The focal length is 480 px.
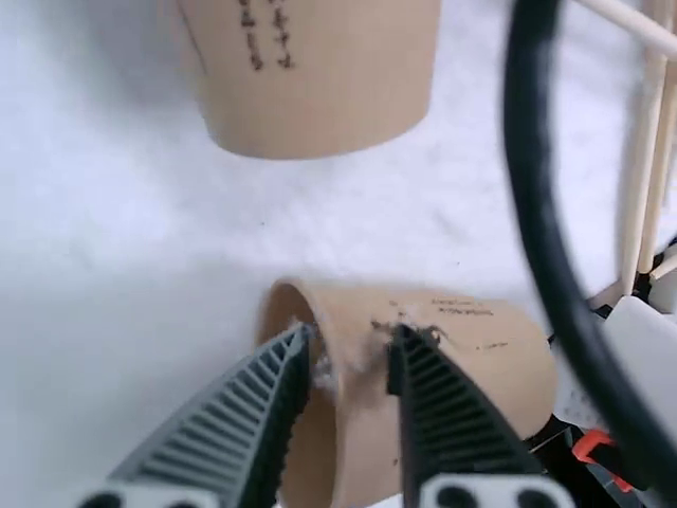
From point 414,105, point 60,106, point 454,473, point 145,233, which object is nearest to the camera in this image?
point 454,473

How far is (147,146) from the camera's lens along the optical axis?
0.138 meters

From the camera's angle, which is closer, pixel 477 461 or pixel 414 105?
pixel 477 461

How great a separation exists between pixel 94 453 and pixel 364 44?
0.174m

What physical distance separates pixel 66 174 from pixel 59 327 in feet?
0.169

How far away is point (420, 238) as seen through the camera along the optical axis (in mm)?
177

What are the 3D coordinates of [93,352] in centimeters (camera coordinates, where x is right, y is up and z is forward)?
(-8.3, -3.3, 16.1)

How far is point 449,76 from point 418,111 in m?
0.055

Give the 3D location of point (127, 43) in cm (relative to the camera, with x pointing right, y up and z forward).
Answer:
(-5.5, 5.5, 12.5)

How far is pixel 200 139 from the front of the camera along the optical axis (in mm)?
140

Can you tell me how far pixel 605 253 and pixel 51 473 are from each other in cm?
23.9

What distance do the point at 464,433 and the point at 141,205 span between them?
0.362ft

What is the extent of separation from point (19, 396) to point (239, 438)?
0.115 metres

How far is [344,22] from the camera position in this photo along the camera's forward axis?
0.084 m

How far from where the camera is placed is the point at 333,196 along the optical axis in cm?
16.0

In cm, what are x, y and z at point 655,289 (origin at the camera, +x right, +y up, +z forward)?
(14.4, -1.6, 21.9)

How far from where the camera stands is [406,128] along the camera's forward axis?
0.105 meters

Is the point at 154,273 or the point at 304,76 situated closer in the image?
the point at 304,76

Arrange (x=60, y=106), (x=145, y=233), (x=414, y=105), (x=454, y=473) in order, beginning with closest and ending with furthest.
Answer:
(x=454, y=473) < (x=414, y=105) < (x=60, y=106) < (x=145, y=233)

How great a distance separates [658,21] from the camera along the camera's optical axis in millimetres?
161

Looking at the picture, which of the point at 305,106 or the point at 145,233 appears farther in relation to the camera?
the point at 145,233

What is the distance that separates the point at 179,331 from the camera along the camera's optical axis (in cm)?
16.7

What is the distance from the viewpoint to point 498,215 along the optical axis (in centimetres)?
18.2
